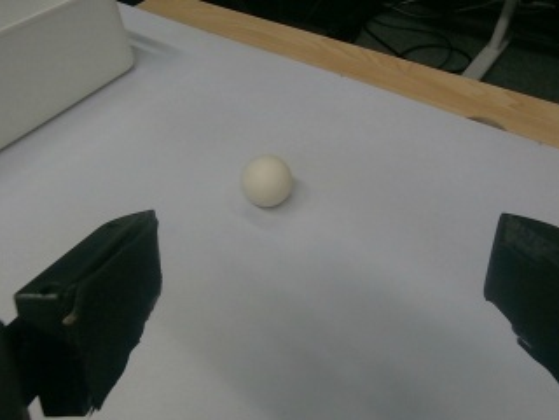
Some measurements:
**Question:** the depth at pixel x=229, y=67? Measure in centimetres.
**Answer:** 43.8

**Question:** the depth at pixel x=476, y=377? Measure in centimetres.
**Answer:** 22.2

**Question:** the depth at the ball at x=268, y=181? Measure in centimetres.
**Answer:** 28.2

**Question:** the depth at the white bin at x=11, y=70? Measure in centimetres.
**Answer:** 33.8

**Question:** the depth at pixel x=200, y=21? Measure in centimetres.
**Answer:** 55.3

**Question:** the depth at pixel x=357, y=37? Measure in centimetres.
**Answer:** 170.6

